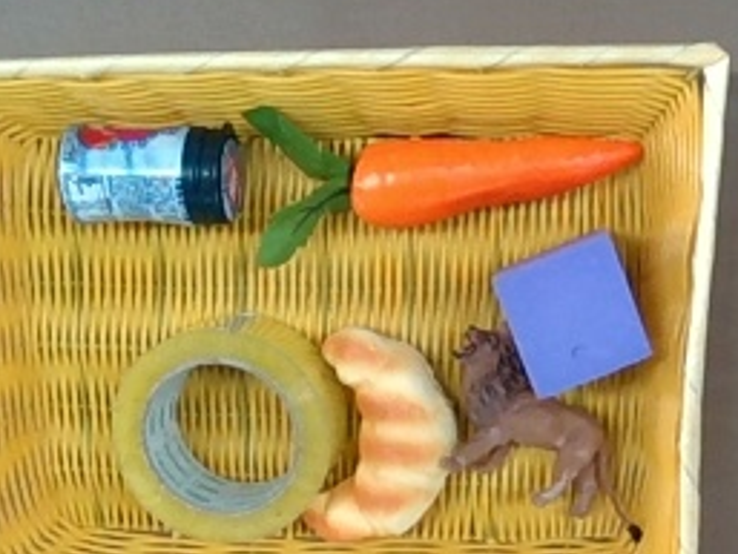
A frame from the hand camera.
[request] Could you work out the distance between point (627, 546) and point (472, 170) (m)? Number only.
[reply] 0.214
[request] what depth is point (389, 305) at
Measure in m. Number only.
[reply] 0.593
[request] Checking: how far is point (627, 546) from my camera right now (m)? Number only.
[reply] 0.570
[request] How far does point (469, 486) lie from the point of view of this shot (m)? Number only.
[reply] 0.592
